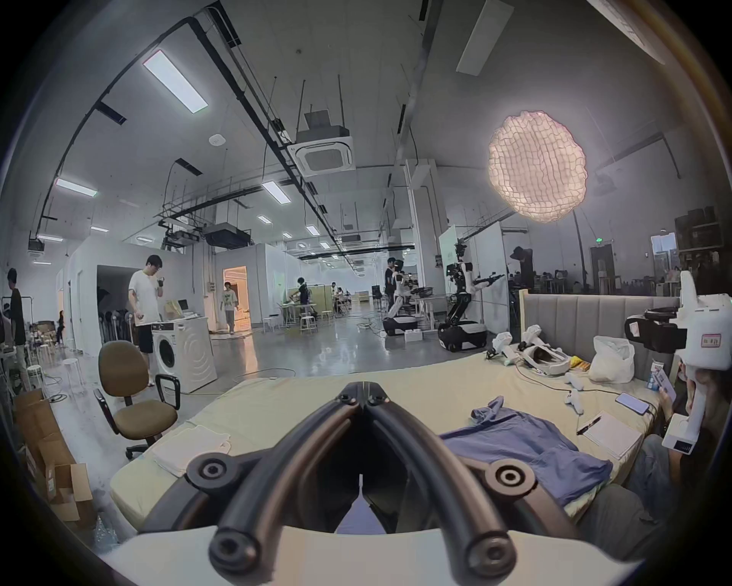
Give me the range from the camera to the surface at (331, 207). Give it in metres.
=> 8.046 m.
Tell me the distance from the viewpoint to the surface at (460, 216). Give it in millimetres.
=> 7197 mm.
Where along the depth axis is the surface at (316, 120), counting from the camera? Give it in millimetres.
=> Depth: 3942 mm.
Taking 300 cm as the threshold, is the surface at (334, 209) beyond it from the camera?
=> yes
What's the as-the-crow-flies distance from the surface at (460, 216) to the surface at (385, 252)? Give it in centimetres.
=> About 315.8 cm.
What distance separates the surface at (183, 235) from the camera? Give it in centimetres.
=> Maybe 517.2 cm.
